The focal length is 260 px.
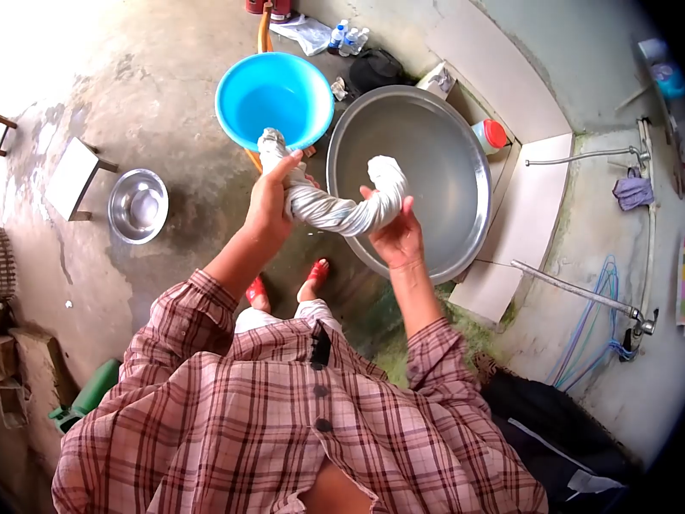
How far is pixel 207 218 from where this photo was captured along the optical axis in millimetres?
1157

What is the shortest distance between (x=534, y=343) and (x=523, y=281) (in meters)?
0.256

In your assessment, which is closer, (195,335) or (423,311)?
(195,335)

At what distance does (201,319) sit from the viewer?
0.913ft

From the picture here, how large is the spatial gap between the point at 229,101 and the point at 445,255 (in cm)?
90.2

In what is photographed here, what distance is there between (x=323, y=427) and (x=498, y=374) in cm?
71.2

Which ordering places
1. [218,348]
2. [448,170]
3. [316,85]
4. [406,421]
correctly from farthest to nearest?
[448,170], [316,85], [218,348], [406,421]

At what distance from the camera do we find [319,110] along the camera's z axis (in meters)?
0.754

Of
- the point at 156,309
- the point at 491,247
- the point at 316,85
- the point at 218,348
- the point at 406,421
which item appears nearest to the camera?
the point at 406,421

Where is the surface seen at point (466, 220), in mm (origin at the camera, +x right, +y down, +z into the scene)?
(480, -132, 928)

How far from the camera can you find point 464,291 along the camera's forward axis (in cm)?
107.6

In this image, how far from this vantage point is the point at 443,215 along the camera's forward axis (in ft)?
3.105

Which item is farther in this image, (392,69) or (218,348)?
(392,69)

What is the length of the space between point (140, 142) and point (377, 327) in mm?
1625

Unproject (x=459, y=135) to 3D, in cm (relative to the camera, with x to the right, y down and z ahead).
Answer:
(45.4, -44.9, 85.3)

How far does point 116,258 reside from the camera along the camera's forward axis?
983mm

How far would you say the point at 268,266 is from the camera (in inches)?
48.73

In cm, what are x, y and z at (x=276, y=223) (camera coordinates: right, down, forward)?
(-8.4, -4.3, 32.9)

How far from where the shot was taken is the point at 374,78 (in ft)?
3.627

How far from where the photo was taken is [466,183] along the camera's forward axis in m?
0.917

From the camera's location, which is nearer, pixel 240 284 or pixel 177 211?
pixel 240 284

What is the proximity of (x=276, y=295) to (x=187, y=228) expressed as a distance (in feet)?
1.812

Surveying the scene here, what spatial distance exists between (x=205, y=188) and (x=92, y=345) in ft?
3.928
